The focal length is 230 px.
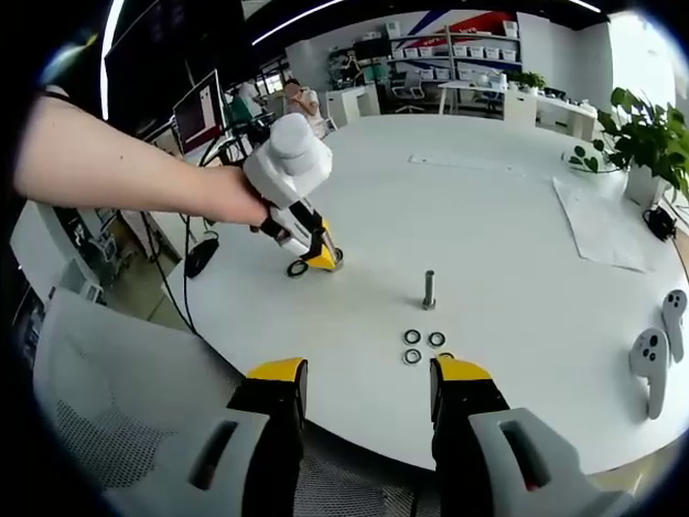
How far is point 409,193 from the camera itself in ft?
1.46

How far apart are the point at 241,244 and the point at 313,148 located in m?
0.35

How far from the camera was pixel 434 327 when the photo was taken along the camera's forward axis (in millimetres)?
242

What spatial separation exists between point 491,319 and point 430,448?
160mm

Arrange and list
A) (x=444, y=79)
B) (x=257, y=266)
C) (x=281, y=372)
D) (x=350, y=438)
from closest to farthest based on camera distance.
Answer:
(x=281, y=372) → (x=350, y=438) → (x=257, y=266) → (x=444, y=79)

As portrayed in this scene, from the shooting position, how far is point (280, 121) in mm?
173

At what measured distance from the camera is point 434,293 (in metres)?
0.27

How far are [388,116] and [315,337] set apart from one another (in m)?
1.12

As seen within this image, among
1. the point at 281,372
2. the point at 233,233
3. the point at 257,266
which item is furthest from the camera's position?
the point at 233,233

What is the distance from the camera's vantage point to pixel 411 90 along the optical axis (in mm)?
3738

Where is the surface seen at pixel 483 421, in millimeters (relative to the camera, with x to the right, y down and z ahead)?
(41, 50, 48)

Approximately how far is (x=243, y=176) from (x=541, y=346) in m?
0.38

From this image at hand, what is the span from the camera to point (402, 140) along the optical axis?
684 mm

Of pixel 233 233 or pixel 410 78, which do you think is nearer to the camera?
pixel 233 233

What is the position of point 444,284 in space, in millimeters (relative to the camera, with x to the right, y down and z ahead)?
(128, 34, 278)

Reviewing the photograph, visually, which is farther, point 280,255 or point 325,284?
point 280,255

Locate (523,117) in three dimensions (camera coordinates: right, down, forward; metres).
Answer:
(2.030, -1.657, 1.716)

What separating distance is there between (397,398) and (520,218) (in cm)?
35.2

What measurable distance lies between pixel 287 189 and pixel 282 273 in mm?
196

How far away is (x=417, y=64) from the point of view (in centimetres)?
370.0

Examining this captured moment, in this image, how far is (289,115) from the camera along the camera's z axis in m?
0.17

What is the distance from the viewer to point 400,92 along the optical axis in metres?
3.89

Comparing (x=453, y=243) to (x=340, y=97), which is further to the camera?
(x=340, y=97)
